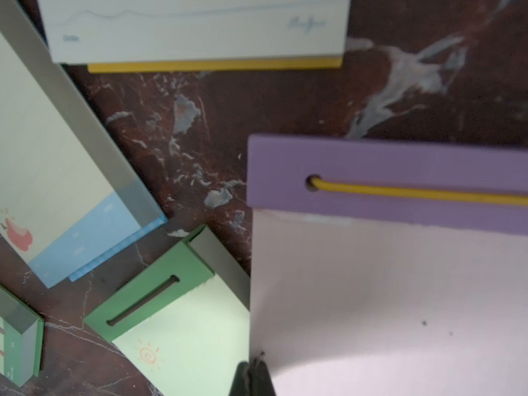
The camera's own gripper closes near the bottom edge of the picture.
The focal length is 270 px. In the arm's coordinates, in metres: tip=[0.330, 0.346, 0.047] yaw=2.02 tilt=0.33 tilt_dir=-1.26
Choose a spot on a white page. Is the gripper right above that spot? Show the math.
White page: at (103, 24)
Where the gripper would land: (258, 353)
Gap right in the image ≈ -0.052 m
Gap up in the image ≈ 0.102 m
Image right, in the arm's axes = (cos(yaw), sin(yaw)) = (cos(2.02), sin(2.02)) = (-0.434, 0.901)
Image up, in the arm's axes = (-sin(yaw), cos(yaw)) = (-0.901, -0.434)
Move = gap right × image right + gap up × image up = -0.052 × (-0.434, 0.901) + 0.102 × (-0.901, -0.434) = (-0.069, -0.091) m
Target = tip + move = (0.330, 0.346) + (-0.069, -0.091) = (0.261, 0.255) m
Length of the move = √((-0.069)² + (-0.091)²) = 0.114 m
Lined up (within 0.02 m)? 0.114 ≥ 0.02, so no
